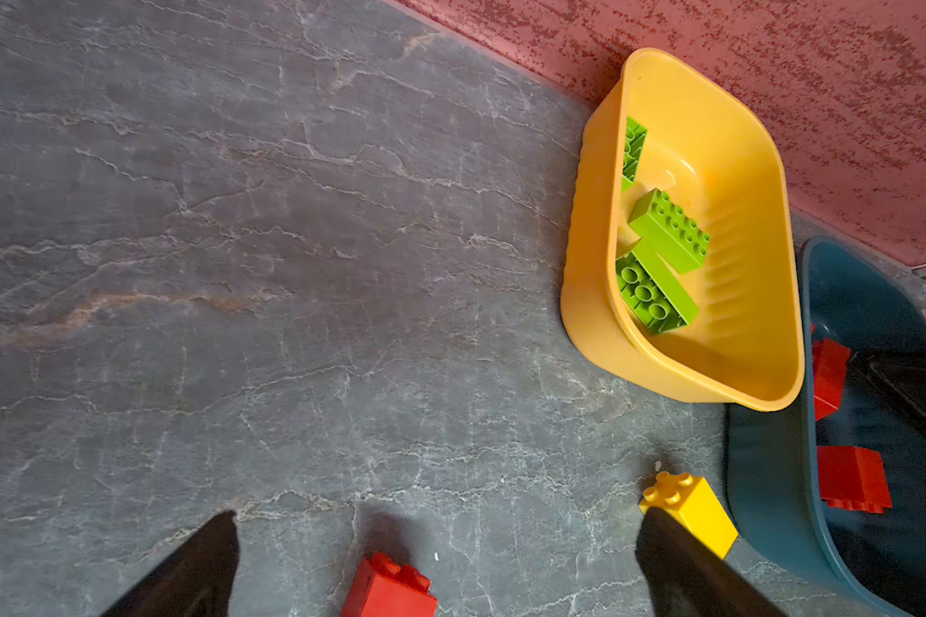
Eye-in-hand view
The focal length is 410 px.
(1) Would rotating the camera to the left push the green brick seen at <657, 220> further from the centre of view?
Solution: yes
(2) When handing tools across in bottom-to-top image order, which of the green brick seen at <657, 220> or the yellow brick seen at <681, 495> passes over last?
Solution: the green brick
(3) If this image loads line by line from the bottom up, which of the green brick seen at <657, 220> or the yellow brick seen at <681, 495> appears on screen first?
Solution: the yellow brick
